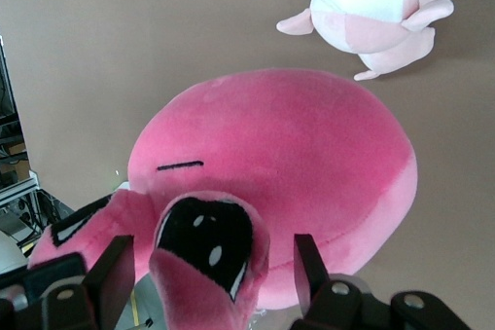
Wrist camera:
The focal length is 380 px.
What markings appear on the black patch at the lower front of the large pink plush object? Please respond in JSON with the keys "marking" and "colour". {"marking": "rounded spots", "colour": "white"}
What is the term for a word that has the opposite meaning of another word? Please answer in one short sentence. Such a word is called an antonym.
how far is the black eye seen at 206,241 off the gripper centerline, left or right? Left by 0.1 inches
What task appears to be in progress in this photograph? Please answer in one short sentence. A gripper appears to be approaching or handling a soft toy.
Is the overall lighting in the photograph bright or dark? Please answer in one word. Bright
